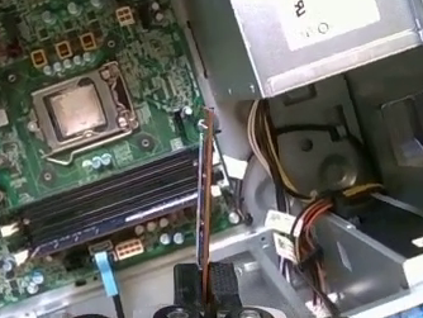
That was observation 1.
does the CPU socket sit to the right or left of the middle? Left.
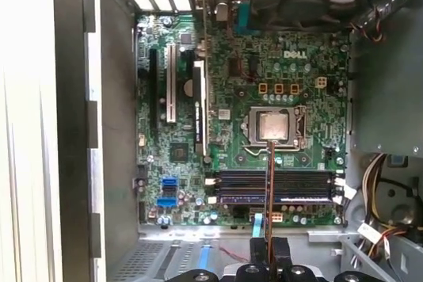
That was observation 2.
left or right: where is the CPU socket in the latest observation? Right.
